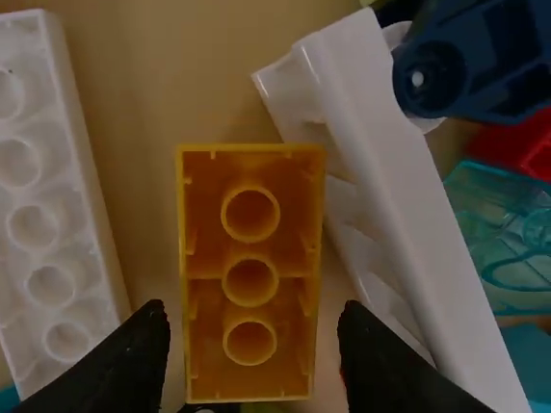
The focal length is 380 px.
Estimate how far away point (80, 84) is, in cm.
9.7
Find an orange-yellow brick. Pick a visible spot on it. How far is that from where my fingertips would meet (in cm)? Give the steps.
Where the fingertips would meet: at (252, 322), depth ≈ 9.5 cm
Orange-yellow brick: at (250, 283), depth ≈ 8.7 cm
Forward = object depth − fingertip depth = 8.7 − 9.5 = -0.8 cm
Right of the fingertips ≈ 0.0 cm
Down from the fingertips ≈ -1.2 cm
Straight-line distance = √(forward² + right² + down²) = √((-0.8)² + 0.0² + (-1.2)²) = 1.4 cm
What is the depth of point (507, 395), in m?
0.07
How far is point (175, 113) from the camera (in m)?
0.10
